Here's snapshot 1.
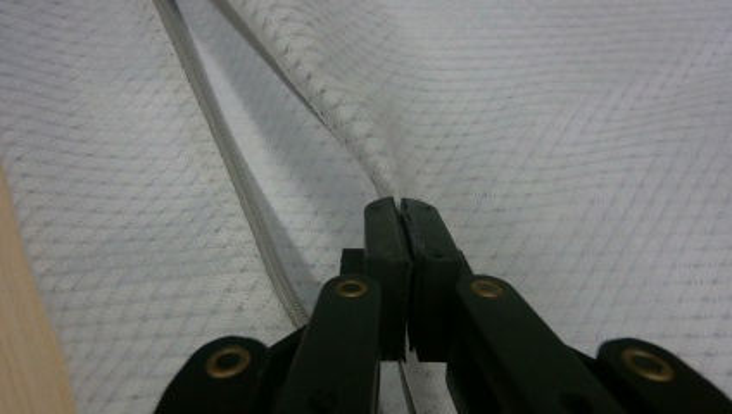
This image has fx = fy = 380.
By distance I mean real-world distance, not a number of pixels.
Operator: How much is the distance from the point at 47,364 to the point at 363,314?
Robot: 12.4 cm
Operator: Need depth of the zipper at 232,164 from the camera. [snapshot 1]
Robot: 14.2 cm
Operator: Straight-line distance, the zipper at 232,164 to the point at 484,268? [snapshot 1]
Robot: 10.3 cm
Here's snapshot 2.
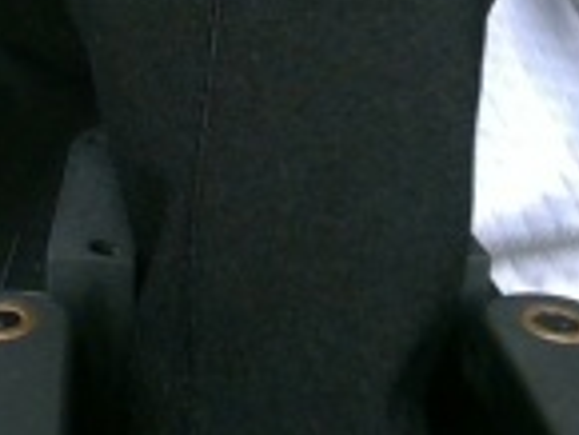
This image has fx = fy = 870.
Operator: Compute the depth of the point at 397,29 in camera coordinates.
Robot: 8.3 cm
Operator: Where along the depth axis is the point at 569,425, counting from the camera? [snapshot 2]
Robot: 6.6 cm
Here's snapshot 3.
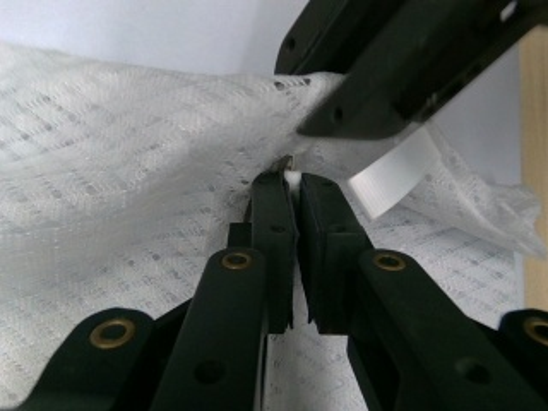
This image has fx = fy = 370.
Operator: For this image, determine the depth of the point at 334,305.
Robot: 6.4 cm
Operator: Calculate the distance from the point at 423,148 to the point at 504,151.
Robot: 7.3 cm
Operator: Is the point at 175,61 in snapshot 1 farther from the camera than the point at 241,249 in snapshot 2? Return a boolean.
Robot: True
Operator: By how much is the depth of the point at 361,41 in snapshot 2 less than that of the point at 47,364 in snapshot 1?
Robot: 4.1 cm
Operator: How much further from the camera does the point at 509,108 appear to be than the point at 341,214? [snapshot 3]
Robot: 7.3 cm
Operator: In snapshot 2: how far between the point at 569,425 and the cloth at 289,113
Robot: 3.4 cm
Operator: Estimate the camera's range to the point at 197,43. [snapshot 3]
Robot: 13.8 cm
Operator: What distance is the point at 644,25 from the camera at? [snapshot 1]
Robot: 20.1 cm
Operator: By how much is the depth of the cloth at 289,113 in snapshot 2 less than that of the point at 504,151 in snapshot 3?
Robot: 5.6 cm
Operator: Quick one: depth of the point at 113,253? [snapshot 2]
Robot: 8.2 cm
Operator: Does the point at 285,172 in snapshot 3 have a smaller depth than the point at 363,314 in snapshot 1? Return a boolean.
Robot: False
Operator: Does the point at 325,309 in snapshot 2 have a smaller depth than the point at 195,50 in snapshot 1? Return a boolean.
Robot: True
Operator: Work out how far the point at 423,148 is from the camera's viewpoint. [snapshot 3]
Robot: 8.3 cm
